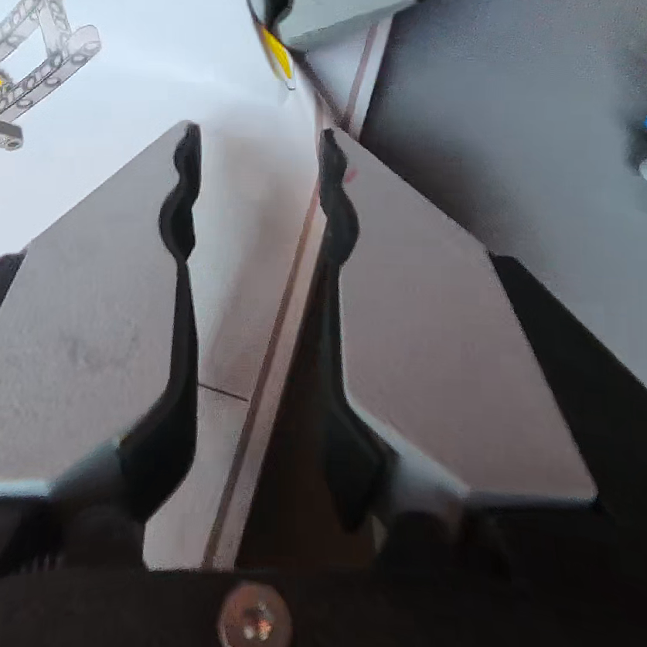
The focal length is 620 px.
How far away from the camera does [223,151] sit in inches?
6.37

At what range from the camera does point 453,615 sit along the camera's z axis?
5.8 cm

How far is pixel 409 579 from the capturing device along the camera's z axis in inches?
2.35

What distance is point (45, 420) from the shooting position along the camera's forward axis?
0.071 metres

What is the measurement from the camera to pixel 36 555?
6.8 centimetres

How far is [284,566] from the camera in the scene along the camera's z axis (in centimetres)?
15.2

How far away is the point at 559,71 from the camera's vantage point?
187mm

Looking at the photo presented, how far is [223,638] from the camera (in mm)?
56
